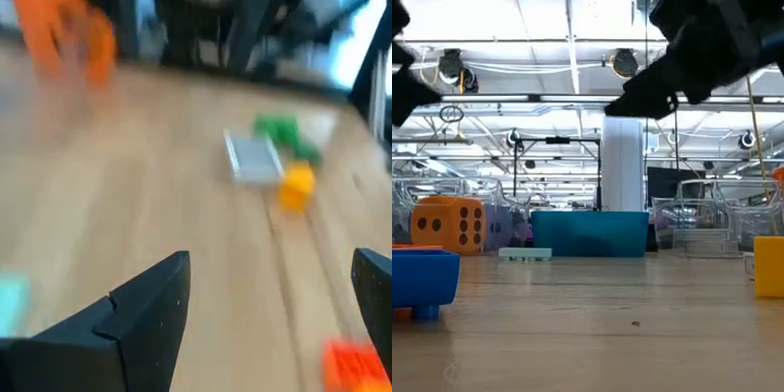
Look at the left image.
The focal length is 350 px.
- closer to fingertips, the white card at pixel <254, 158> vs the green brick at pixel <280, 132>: the white card
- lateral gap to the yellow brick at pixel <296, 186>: right by 5.7 cm
